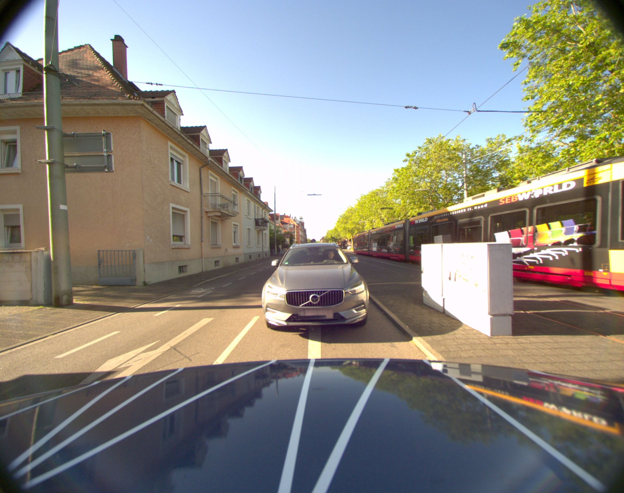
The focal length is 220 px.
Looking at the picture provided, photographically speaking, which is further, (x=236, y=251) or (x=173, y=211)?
(x=236, y=251)

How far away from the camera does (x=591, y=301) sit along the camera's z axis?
5517 mm

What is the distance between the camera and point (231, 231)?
18.9 meters

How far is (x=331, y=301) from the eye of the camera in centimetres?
337

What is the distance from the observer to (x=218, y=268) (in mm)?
16244

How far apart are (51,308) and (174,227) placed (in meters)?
6.49

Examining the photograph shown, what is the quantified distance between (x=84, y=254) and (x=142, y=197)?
336 centimetres

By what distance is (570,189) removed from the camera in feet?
19.2

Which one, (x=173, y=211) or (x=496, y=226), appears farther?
(x=173, y=211)

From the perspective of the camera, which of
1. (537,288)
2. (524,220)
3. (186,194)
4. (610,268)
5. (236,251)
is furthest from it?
(236,251)

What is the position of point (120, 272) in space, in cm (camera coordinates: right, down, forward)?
(-810, 99, 920)

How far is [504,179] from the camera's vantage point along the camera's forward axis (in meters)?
23.8

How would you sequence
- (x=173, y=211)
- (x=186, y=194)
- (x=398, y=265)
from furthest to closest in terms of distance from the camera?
(x=398, y=265) → (x=186, y=194) → (x=173, y=211)

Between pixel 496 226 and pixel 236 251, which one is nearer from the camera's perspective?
pixel 496 226

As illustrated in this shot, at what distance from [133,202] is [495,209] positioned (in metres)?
14.5

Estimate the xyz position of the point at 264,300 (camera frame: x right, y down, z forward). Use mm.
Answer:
(-828, 882, 3752)

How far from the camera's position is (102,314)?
5.91 m

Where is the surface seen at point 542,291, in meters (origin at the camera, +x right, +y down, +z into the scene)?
(6.92, 1.29, 6.62)

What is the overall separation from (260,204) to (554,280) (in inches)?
1069

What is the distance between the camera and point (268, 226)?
112 ft

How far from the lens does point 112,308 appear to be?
649cm

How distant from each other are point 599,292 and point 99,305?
13.6m

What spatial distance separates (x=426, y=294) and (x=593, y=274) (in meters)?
4.32
